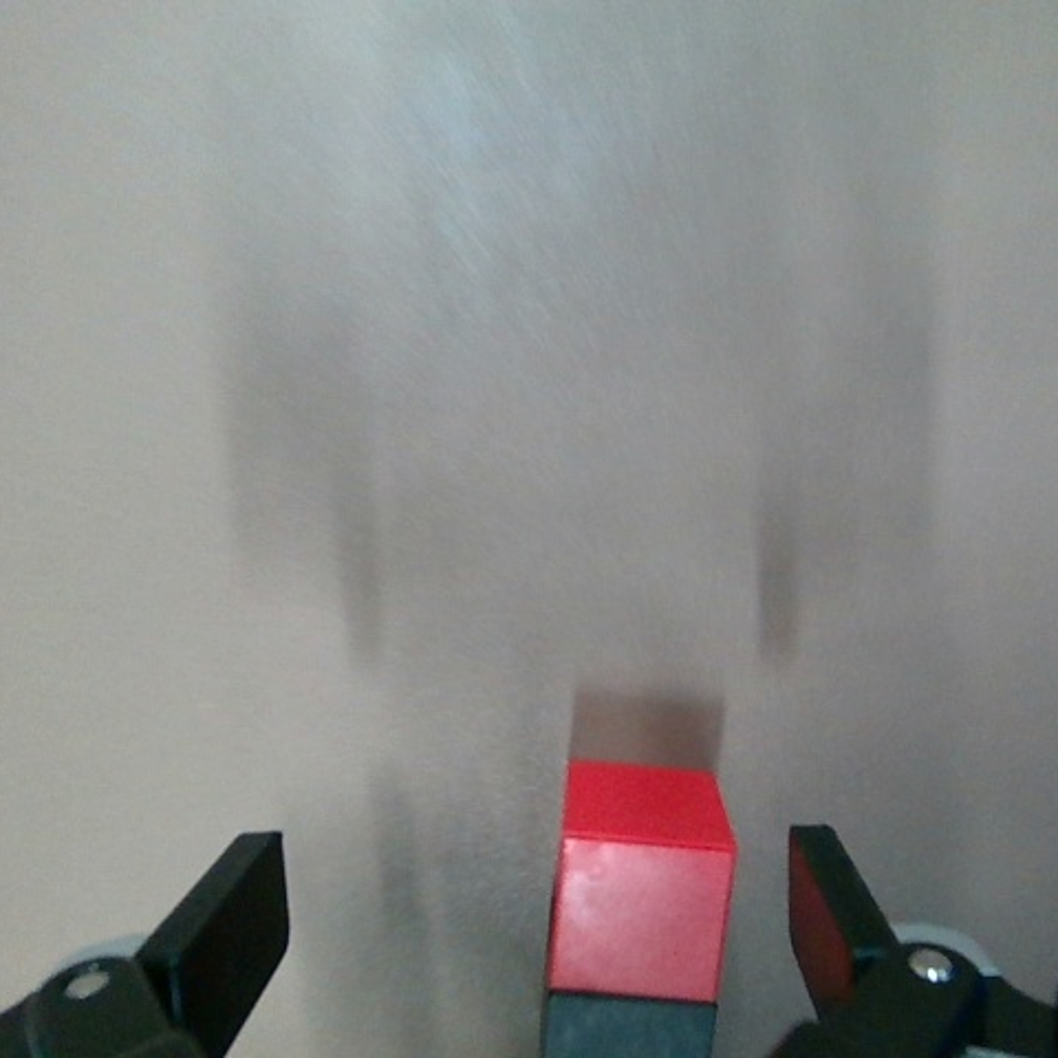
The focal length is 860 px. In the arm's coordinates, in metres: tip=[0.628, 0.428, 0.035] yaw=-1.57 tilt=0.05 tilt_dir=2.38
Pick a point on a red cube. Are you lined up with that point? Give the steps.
Red cube: at (644, 880)
Where the gripper would land: (552, 759)
Offset right in the image ≈ 0.020 m
Offset up in the image ≈ -0.001 m
Image right, in the arm's axes = (cos(yaw), sin(yaw)) = (cos(-1.57), sin(-1.57)) = (0.001, -1.000)
Image up, in the arm's axes = (-sin(yaw), cos(yaw)) = (1.000, 0.001)
Move = offset right · image right + offset up · image up = 0.020 · (0.001, -1.000) + (-0.001) · (1.000, 0.001) = (-0.001, -0.020) m
Goal = tip + move = (0.628, 0.428) + (-0.001, -0.020) = (0.627, 0.408) m
Length of the move = √((-0.001)² + (-0.020)²) = 0.02002 m
Lined up (within 0.02 m)? 0.02002 ≥ 0.02, so no
